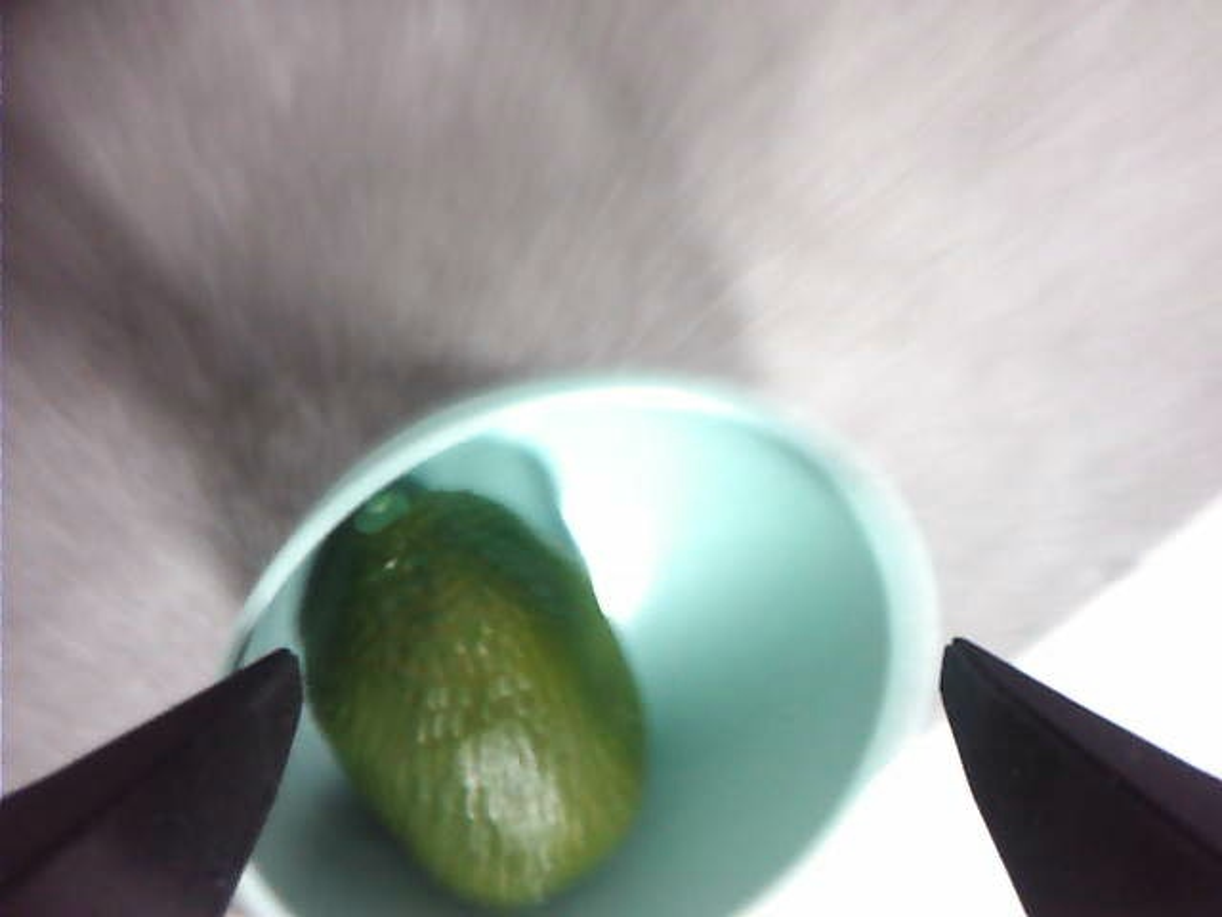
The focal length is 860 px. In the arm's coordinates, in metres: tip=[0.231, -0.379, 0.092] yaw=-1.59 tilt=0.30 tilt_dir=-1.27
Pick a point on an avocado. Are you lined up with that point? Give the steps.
Avocado: pixel (472, 696)
Spot straight below the gripper: (572, 570)
Error right in the image ≈ -0.021 m
Error up in the image ≈ -0.011 m
Image right, in the arm's axes = (cos(yaw), sin(yaw)) = (cos(-1.59), sin(-1.59)) = (-0.019, -1.000)
Image up, in the arm's axes = (-sin(yaw), cos(yaw)) = (1.000, -0.019)
Move = error right · image right + error up · image up = -0.021 · (-0.019, -1.000) + (-0.011) · (1.000, -0.019) = (-0.011, 0.021) m
Target = tip + move = (0.231, -0.379) + (-0.011, 0.021) = (0.220, -0.358) m
Length of the move = √((-0.011)² + 0.021²) = 0.024 m
Lined up (within 0.02 m)? 0.024 ≥ 0.02, so no
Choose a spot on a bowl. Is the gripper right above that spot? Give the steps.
Bowl: pixel (757, 562)
Spot straight below the gripper: (572, 570)
Error right in the image ≈ 0.042 m
Error up in the image ≈ -0.008 m
Image right, in the arm's axes = (cos(yaw), sin(yaw)) = (cos(-1.59), sin(-1.59)) = (-0.019, -1.000)
Image up, in the arm's axes = (-sin(yaw), cos(yaw)) = (1.000, -0.019)
Move = error right · image right + error up · image up = 0.042 · (-0.019, -1.000) + (-0.008) · (1.000, -0.019) = (-0.009, -0.042) m
Target = tip + move = (0.231, -0.379) + (-0.009, -0.042) = (0.222, -0.421) m
Length of the move = √((-0.009)² + (-0.042)²) = 0.043 m
Lined up (within 0.02 m)? 0.043 ≥ 0.02, so no
